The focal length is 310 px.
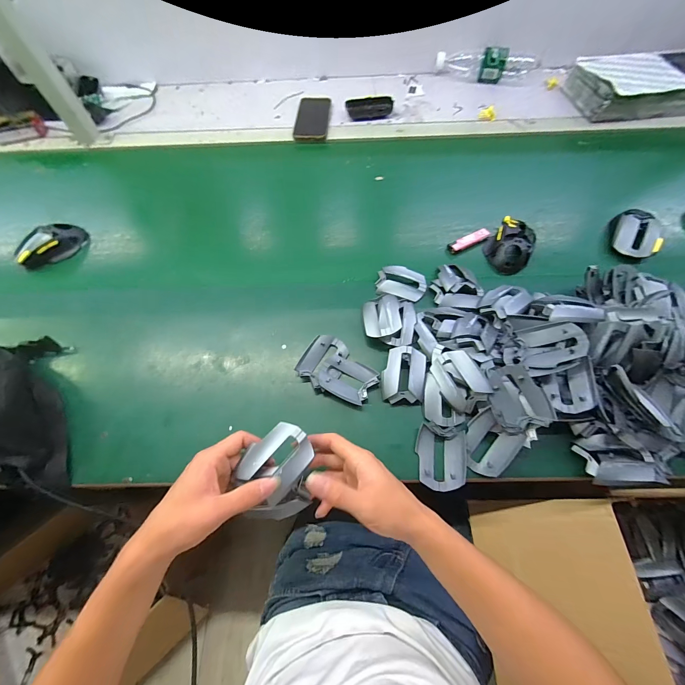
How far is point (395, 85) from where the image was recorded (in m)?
0.776

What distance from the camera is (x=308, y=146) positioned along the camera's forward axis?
2.216 feet

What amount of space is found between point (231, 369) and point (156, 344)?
0.133 metres

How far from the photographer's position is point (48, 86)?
589mm

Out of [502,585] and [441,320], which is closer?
[502,585]

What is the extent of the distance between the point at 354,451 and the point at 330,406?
0.115m

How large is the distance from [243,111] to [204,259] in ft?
1.428

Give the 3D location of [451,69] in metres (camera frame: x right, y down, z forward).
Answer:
(0.274, -0.689, 0.780)

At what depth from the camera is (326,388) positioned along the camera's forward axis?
1.404ft

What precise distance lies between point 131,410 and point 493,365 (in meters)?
0.504

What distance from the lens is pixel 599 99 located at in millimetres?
649

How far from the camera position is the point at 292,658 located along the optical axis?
13.69 inches

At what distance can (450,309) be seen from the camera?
47.0cm

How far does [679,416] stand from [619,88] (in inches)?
25.75

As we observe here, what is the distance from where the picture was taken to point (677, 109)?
2.088 ft

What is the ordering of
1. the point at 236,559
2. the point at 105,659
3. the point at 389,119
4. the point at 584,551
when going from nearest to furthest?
1. the point at 105,659
2. the point at 584,551
3. the point at 389,119
4. the point at 236,559

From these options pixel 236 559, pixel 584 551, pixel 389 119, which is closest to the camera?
pixel 584 551

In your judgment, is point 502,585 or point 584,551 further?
point 584,551

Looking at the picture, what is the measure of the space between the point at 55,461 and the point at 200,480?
0.888 ft

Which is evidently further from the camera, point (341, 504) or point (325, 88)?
point (325, 88)

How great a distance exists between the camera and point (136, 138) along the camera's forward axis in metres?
0.697

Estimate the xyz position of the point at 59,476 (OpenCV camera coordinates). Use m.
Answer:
(-0.364, 0.172, 0.397)

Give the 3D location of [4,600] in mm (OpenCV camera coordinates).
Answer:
(-920, 702, 840)
